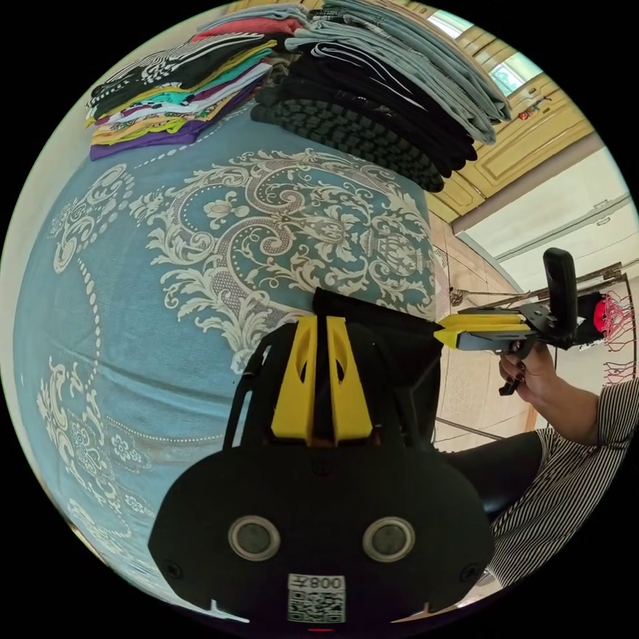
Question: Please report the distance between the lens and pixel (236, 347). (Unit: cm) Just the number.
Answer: 18.1

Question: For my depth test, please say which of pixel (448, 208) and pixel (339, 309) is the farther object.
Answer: pixel (448, 208)

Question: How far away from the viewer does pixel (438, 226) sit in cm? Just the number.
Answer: 114.0

